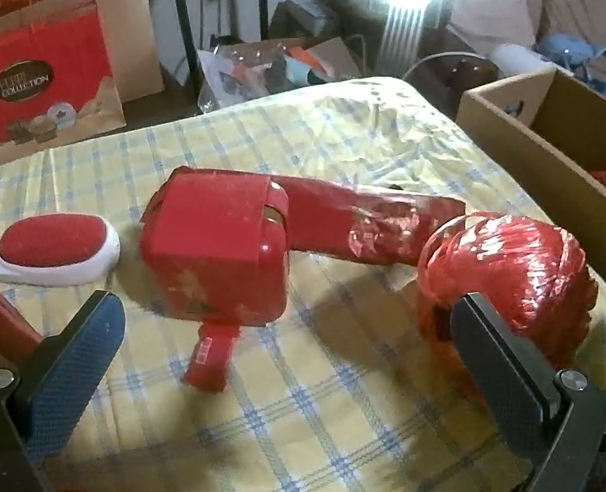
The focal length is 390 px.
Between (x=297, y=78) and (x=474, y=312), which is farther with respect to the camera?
(x=297, y=78)

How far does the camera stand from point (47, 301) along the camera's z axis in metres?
0.240

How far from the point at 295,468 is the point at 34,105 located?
66.8 cm

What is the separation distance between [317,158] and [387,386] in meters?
0.207

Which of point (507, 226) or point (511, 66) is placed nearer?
point (507, 226)

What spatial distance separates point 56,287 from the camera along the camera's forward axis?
248mm

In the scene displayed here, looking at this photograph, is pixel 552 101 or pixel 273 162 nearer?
pixel 273 162

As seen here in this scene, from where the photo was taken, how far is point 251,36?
1.071 meters

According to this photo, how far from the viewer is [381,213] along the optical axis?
27.8cm

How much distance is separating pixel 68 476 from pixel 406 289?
0.806ft

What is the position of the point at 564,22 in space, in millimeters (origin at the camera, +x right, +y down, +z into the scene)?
(918, -713, 968)

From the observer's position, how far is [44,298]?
0.792 feet

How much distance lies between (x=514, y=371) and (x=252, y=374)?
0.565ft

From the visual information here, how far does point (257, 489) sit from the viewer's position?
7.06 inches

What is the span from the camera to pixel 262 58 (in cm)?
72.8

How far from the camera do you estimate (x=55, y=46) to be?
479 millimetres

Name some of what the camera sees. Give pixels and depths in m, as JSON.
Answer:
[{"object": "yellow checked table", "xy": [303, 443], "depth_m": 0.197}, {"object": "red-topped white brush", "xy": [54, 251], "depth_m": 0.237}, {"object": "long red packet", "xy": [373, 225], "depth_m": 0.274}, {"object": "red tin", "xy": [220, 257], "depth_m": 0.186}, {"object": "cardboard box", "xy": [597, 161], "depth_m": 0.450}]

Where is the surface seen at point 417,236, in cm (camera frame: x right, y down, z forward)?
(8.1, -0.5, 27.1)
